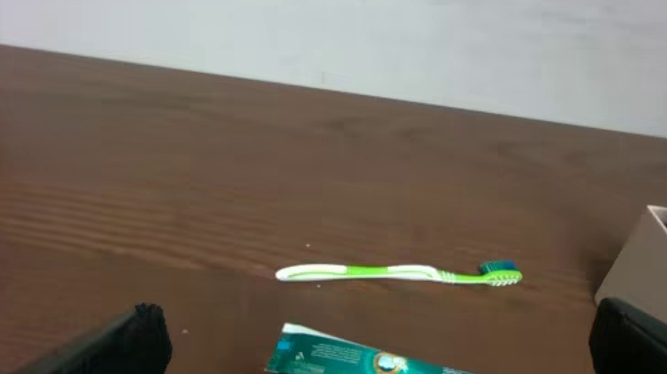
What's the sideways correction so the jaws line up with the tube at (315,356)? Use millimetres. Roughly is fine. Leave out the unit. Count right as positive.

-31

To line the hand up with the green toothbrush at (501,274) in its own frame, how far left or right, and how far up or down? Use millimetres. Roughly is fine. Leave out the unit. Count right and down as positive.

(103, 157)

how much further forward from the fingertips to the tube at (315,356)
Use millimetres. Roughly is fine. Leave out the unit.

114

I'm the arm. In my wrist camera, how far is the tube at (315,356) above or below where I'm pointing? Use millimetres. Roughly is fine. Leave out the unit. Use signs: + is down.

142

